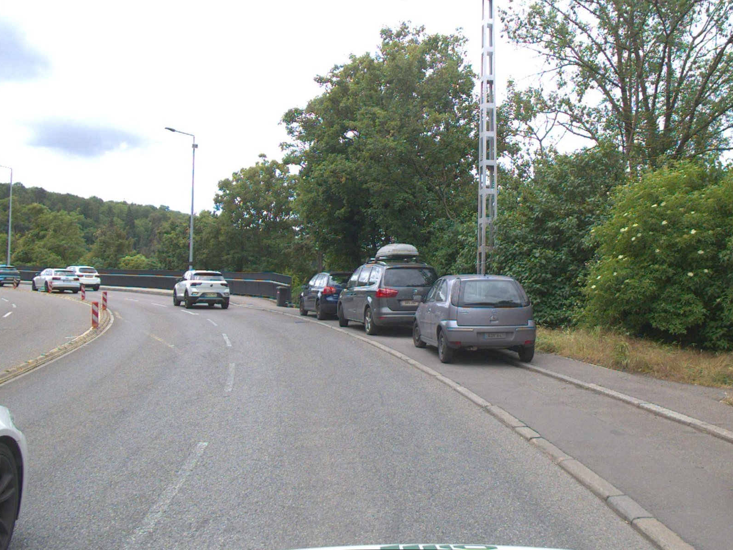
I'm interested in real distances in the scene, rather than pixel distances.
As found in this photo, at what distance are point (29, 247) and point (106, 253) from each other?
17.0m

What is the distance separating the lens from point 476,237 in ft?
58.1

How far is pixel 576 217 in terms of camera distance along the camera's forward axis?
14.9 meters

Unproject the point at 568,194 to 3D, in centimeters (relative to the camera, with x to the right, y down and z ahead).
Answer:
(434, -165, 1574)

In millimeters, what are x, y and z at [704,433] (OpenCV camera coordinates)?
(3158, 1415, 6780)

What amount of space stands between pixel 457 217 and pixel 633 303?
1088 cm

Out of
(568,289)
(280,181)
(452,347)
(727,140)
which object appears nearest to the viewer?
(452,347)

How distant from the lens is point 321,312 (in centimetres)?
2387

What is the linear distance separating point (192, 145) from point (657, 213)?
140ft

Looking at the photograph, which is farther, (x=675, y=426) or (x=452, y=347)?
(x=452, y=347)

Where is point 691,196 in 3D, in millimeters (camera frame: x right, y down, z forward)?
(5607, -1284, 12502)

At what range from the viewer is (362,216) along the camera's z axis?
2736cm

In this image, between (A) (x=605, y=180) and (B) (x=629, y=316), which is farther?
(A) (x=605, y=180)

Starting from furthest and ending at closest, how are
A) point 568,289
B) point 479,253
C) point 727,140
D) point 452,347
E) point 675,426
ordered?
point 727,140
point 479,253
point 568,289
point 452,347
point 675,426

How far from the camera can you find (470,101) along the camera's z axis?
66.2ft

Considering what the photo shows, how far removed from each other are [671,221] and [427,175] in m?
12.5

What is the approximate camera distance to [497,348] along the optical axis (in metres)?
12.6

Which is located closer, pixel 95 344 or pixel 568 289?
pixel 568 289

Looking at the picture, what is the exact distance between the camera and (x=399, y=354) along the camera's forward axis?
44.4 ft

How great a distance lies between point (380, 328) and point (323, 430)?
10.5 meters

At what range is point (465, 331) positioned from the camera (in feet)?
39.4

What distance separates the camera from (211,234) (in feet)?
176

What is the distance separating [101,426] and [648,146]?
1616cm
